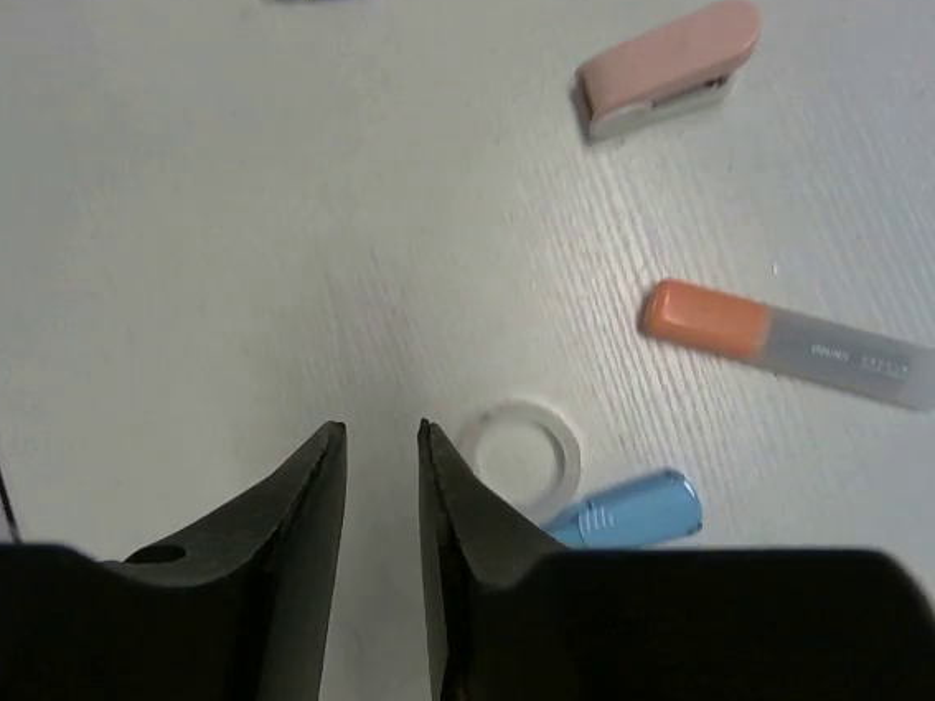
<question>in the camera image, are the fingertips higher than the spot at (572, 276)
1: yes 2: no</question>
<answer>2</answer>
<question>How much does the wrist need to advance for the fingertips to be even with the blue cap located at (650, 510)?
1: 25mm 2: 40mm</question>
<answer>2</answer>
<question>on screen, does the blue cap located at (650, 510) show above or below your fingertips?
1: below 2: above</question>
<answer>1</answer>
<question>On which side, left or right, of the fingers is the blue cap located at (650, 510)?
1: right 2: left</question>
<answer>1</answer>
